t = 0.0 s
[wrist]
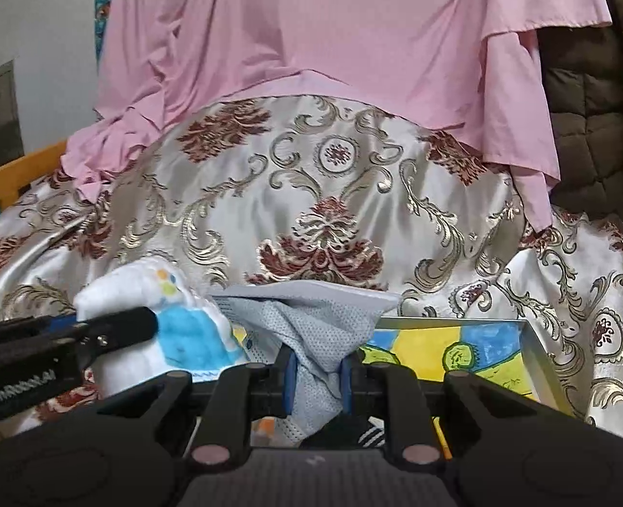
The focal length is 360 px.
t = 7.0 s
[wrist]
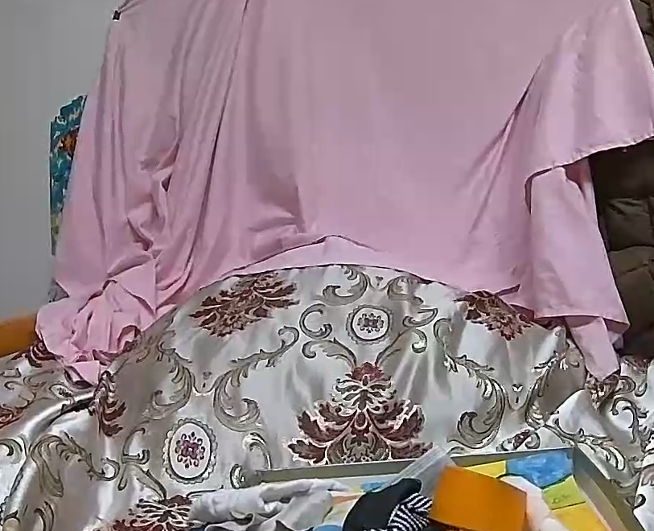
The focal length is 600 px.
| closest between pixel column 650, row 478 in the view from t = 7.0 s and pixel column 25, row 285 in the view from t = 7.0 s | Pixel column 650, row 478 in the view from t = 7.0 s. |
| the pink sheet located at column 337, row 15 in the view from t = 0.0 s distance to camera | 69 cm. |
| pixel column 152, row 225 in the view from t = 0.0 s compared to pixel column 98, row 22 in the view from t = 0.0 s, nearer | Pixel column 152, row 225 in the view from t = 0.0 s. |
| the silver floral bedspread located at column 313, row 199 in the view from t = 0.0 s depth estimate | 45 cm. |
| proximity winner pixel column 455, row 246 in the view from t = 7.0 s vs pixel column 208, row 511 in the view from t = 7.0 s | Pixel column 208, row 511 in the view from t = 7.0 s. |
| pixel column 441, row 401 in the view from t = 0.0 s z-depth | 8 cm. |
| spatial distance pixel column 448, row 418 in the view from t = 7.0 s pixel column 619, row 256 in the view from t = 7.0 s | 38 cm. |
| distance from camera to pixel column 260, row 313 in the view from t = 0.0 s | 14 cm. |
